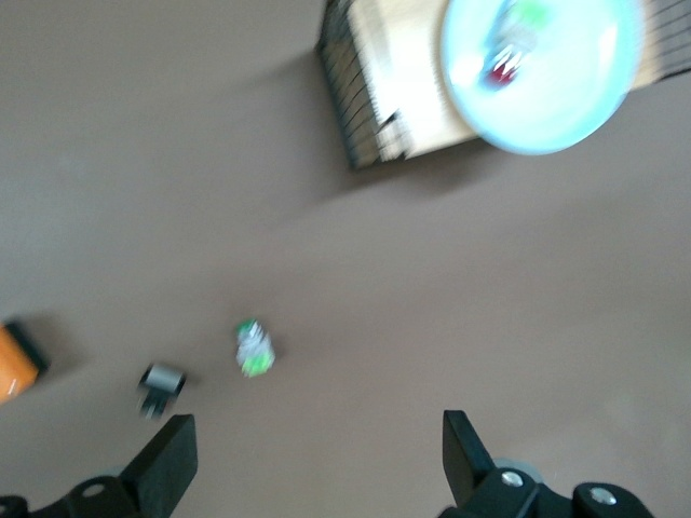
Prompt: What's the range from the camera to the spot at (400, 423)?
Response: 61.9 centimetres

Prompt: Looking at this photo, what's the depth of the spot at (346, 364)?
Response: 58.9 centimetres

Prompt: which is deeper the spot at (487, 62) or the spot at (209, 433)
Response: the spot at (209, 433)

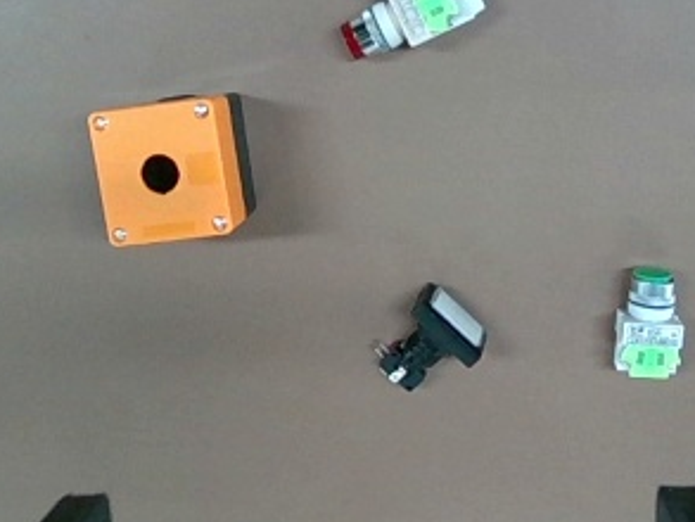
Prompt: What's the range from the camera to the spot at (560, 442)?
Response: 60.1 centimetres

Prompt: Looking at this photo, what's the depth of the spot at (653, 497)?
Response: 60.7 centimetres

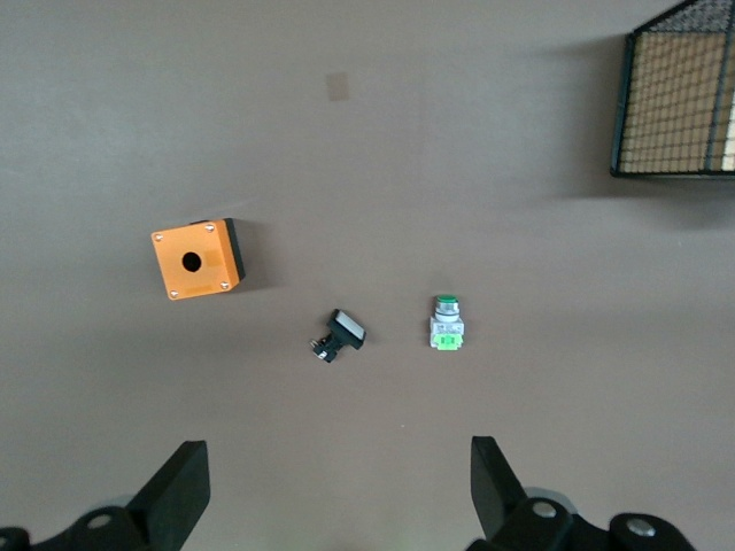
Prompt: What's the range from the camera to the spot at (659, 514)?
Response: 63.7 centimetres

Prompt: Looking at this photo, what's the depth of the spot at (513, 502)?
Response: 11.3 centimetres

